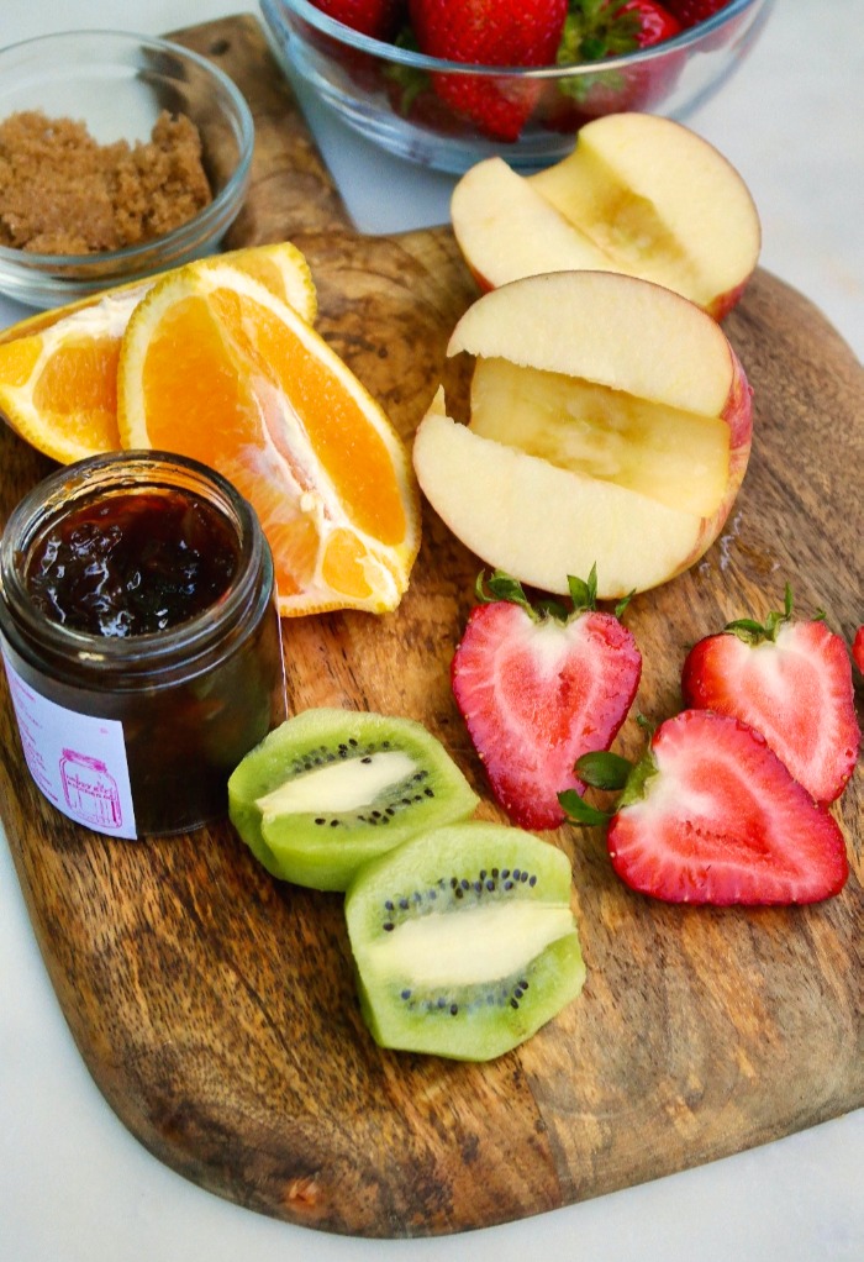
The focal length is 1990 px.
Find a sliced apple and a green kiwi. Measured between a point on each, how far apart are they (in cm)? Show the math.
Sliced apple: at (590, 434), depth: about 45.7 cm
Green kiwi: at (342, 794), depth: about 39.4 cm
Gap across the image: about 9.5 cm
Depth gap = 45.7 - 39.4 = 6.3 cm
Straight-line distance = sqrt(gap across the image^2 + depth gap^2) = sqrt(9.5^2 + 6.3^2) = 11.4 cm
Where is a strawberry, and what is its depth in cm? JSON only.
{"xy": [712, 818], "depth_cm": 39.3}
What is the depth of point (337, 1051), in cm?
37.9
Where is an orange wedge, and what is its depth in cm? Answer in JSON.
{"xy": [274, 434], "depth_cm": 43.7}
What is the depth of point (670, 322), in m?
0.437
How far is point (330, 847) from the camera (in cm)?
38.0
